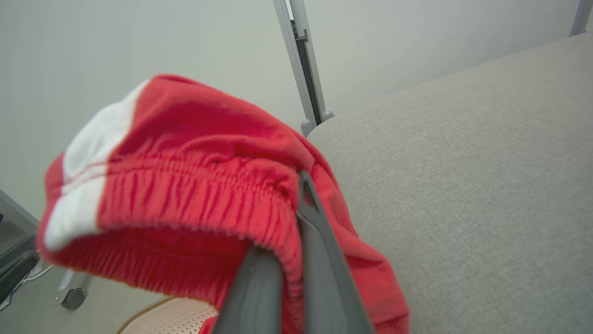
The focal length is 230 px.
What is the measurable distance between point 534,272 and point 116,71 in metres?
0.817

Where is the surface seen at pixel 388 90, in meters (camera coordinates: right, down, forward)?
(0.325, -0.260, 0.782)

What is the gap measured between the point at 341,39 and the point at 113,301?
1.052 m

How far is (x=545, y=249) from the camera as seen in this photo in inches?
6.88

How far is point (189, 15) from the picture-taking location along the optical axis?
542 millimetres

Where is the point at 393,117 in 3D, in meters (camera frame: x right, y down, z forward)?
(0.174, -0.085, 0.400)

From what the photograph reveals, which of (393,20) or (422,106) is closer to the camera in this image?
(422,106)

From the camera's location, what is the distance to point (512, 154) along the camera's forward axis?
253mm

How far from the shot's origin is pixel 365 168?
323mm

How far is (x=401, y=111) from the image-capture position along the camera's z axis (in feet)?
1.324

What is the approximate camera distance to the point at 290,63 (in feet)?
2.173

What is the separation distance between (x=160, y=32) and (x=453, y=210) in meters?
0.691

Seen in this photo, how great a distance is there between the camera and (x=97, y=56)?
1.744 ft

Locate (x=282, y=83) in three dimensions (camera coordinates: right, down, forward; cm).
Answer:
(-3.7, -24.8, 68.7)

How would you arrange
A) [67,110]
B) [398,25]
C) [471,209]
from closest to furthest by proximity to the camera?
1. [471,209]
2. [67,110]
3. [398,25]

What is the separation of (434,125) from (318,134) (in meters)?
0.210

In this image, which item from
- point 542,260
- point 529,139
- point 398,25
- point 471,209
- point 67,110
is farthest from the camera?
point 398,25

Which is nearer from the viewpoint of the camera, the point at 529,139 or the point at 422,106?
the point at 529,139

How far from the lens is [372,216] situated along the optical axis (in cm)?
26.5

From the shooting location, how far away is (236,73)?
2.095 feet

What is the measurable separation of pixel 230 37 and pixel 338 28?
30.2 cm

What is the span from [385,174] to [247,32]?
52.7cm
